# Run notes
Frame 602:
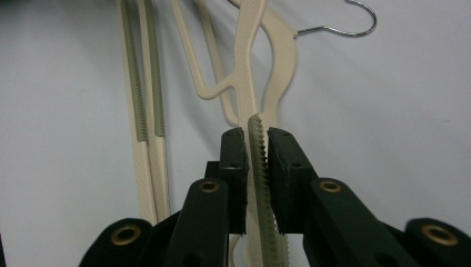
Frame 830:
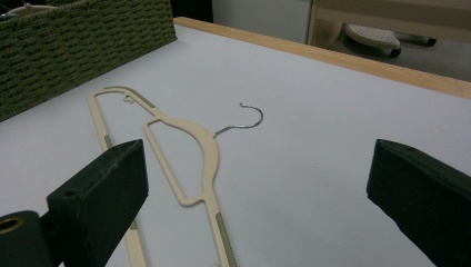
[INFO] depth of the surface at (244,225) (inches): 8.7
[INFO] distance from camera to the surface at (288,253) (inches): 7.8
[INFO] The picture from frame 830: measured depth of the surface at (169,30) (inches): 20.5
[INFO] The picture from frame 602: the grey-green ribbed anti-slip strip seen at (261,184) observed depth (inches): 3.5
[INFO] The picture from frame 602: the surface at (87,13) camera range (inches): 9.2
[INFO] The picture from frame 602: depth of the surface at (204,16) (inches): 8.8
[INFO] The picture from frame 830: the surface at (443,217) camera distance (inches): 2.5
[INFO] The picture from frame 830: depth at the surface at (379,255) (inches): 7.6
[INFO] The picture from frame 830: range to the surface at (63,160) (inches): 11.6
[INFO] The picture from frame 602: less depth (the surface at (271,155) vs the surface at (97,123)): surface at (271,155)
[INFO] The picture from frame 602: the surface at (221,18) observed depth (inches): 8.7
